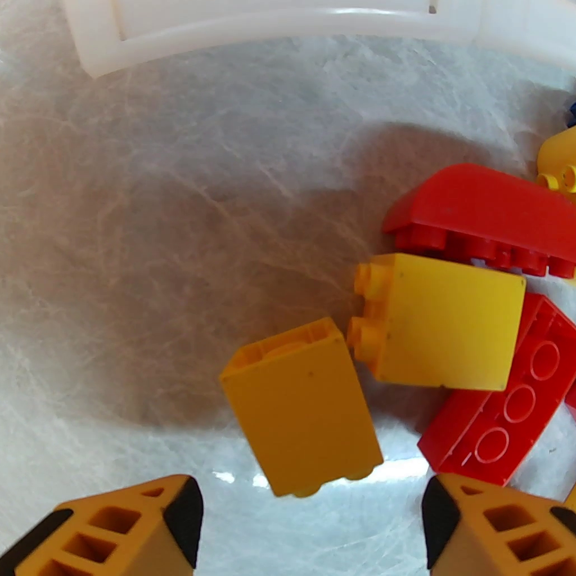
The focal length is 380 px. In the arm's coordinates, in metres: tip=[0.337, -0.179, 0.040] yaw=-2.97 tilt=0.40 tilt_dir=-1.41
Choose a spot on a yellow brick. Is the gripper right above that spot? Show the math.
Yellow brick: at (301, 404)
Where the gripper would land: (283, 475)
Error right in the picture ≈ 0.005 m
Error up in the picture ≈ 0.021 m
Picture right, in the arm's axes = (cos(yaw), sin(yaw)) = (cos(-2.97), sin(-2.97)) = (-0.985, -0.171)
Picture up, in the arm's axes = (-sin(yaw), cos(yaw)) = (0.171, -0.985)
Move = error right × picture right + error up × picture up = 0.005 × (-0.985, -0.171) + 0.021 × (0.171, -0.985) = (-0.001, -0.022) m
New position = tip + move = (0.337, -0.179) + (-0.001, -0.022) = (0.336, -0.201) m
Distance to move = √((-0.001)² + (-0.022)²) = 0.022 m
Lined up (within 0.02 m)? 0.022 ≥ 0.02, so no
